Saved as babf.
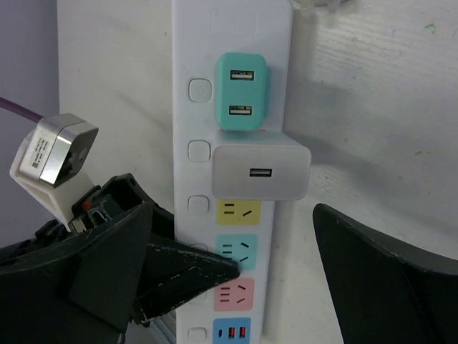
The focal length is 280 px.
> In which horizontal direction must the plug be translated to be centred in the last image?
right
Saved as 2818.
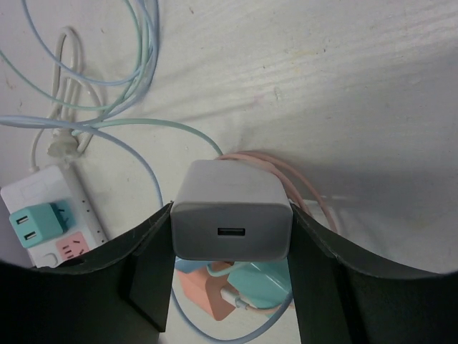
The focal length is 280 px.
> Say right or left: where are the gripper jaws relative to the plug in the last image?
right
